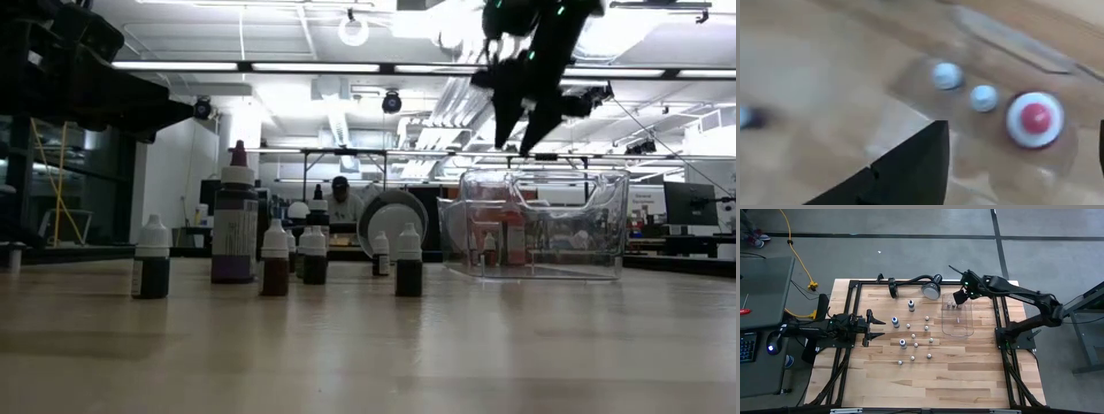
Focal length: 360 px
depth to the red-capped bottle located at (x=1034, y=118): 21 centimetres
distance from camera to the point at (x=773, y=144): 32 centimetres
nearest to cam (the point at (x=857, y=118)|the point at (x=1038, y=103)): the point at (x=1038, y=103)
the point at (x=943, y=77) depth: 25 centimetres
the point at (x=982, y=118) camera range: 28 centimetres
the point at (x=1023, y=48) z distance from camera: 28 centimetres
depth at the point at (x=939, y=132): 10 centimetres
